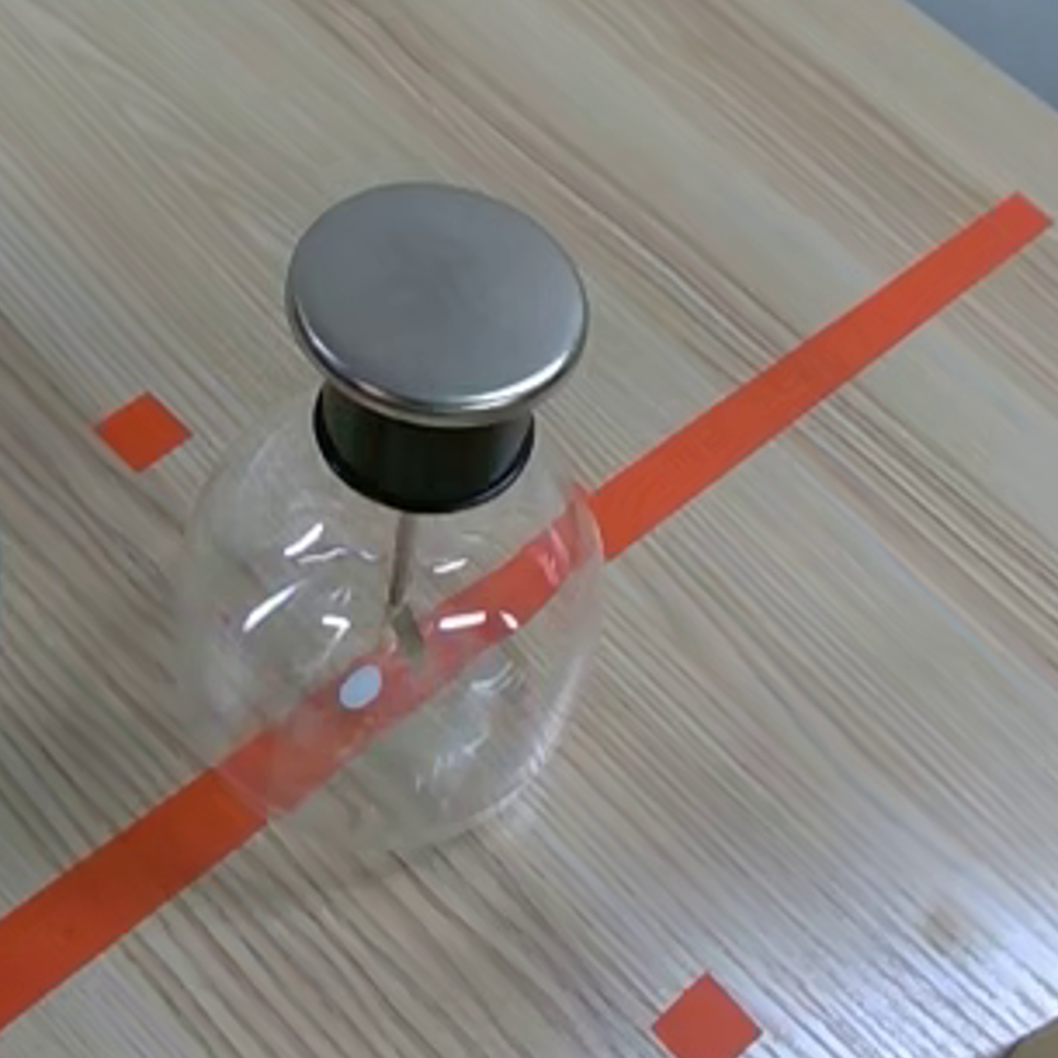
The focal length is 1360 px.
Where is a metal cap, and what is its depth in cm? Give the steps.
Pixel: (435, 300)
Opposite edges: (286, 305), (584, 305)
Apparent size = 584 - 286 = 298 px
True size ≈ 4.8 cm
Distance = focal length * true size / apparent size = 1360 * 4.8 / 298 = 21.9 cm
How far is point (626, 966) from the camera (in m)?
0.321
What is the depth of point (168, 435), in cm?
37.5
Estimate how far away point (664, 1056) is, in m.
0.310
